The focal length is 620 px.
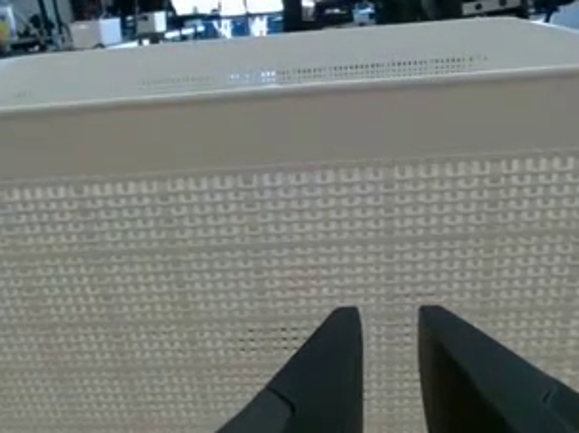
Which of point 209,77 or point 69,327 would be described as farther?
point 209,77

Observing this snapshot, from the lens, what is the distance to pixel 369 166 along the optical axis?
7.29 inches

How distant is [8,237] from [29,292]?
22mm

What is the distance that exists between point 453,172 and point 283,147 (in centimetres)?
5.1

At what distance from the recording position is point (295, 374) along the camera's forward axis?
0.259 ft

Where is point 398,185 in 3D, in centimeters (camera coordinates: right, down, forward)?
(3.3, -0.9, 18.7)

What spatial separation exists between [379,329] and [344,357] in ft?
0.425

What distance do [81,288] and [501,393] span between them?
0.178m

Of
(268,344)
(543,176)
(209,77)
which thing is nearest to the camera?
(543,176)

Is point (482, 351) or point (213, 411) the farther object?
point (213, 411)

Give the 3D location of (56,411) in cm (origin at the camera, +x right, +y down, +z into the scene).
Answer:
(-9.1, 7.7, 24.8)

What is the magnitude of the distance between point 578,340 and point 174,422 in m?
0.152

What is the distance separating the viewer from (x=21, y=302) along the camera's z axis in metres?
0.226

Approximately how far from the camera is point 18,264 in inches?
8.59

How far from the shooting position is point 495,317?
7.99 inches

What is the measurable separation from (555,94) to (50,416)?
21.9 cm

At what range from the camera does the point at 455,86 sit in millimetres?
171

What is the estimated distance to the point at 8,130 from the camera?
19.6 centimetres

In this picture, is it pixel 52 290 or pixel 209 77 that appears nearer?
pixel 52 290

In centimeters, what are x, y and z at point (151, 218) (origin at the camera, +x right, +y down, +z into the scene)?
(-4.4, 0.1, 20.3)

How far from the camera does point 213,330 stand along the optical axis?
22.0 centimetres

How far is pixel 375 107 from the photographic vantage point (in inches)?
6.96

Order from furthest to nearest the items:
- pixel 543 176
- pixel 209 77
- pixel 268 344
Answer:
pixel 209 77
pixel 268 344
pixel 543 176
